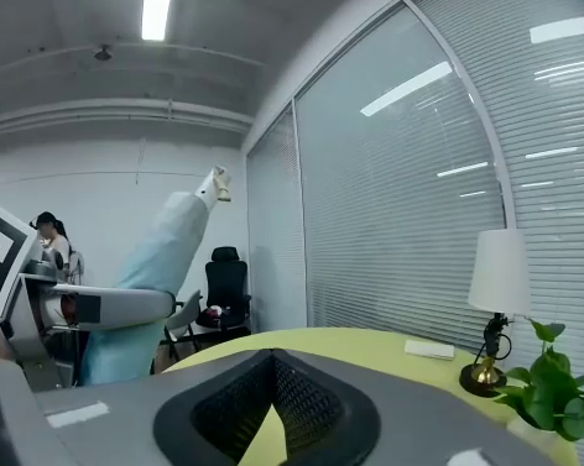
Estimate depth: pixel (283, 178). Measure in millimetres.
1558 mm

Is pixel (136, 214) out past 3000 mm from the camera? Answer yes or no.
no

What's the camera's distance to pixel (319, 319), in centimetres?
113.3 cm

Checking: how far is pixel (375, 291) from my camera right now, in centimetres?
83.1 cm

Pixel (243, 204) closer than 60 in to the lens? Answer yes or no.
no

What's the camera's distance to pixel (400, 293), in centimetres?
73.0 cm

